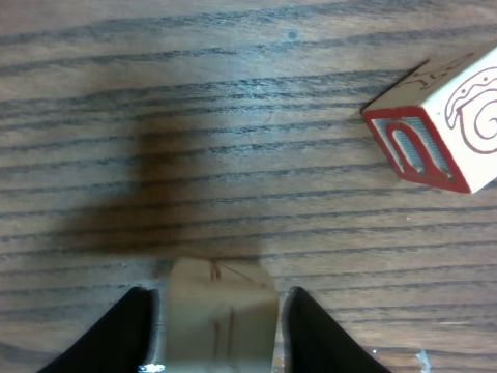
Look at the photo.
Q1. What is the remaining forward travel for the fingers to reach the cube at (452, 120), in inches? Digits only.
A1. 0.5

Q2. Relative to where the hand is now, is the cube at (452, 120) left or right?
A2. right

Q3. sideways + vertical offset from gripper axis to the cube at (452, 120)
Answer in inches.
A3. right: 2.5; up: 2.0

